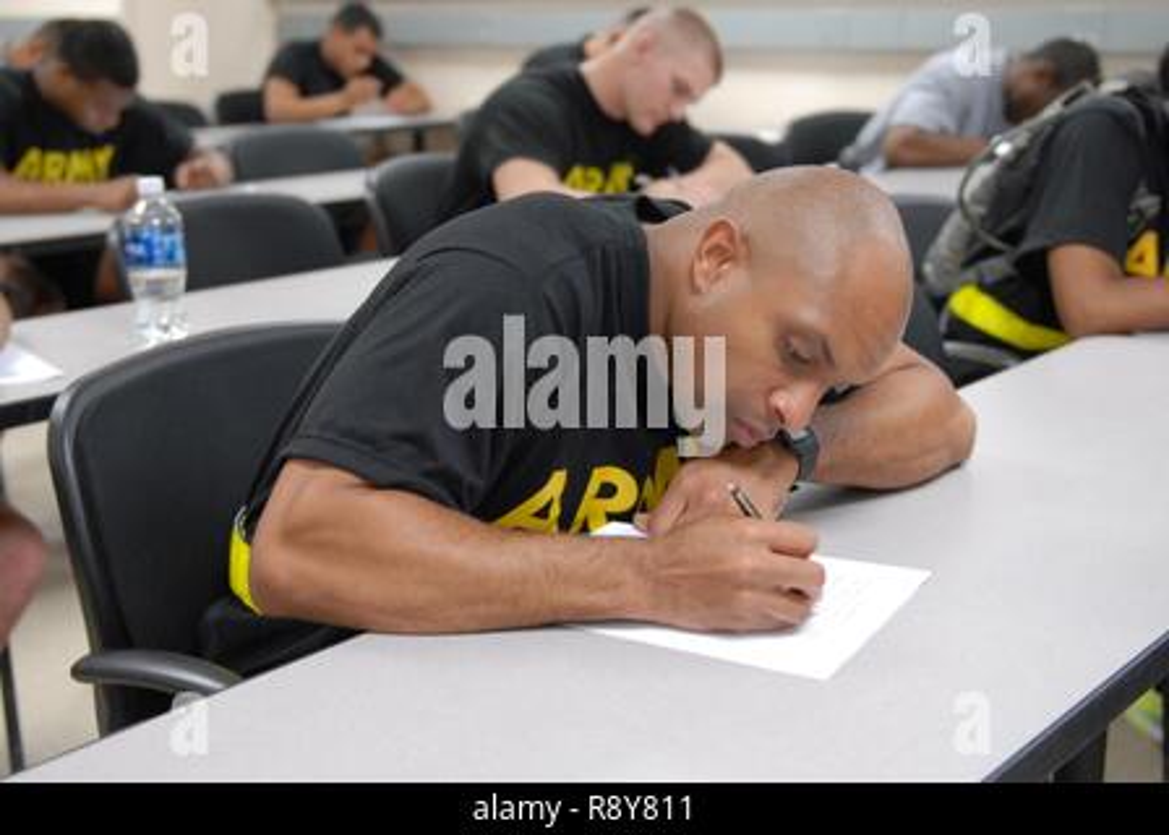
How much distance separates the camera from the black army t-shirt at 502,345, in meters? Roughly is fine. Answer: approx. 1.69 m
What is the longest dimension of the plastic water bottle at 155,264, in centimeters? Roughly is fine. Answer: approx. 22 cm
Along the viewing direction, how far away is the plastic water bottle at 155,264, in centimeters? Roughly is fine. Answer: approx. 287 cm
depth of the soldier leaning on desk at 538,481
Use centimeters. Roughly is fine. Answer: approx. 180 cm
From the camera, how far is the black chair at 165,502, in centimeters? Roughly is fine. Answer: approx. 194 cm
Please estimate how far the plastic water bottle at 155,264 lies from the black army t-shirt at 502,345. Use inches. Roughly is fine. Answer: approx. 51 in
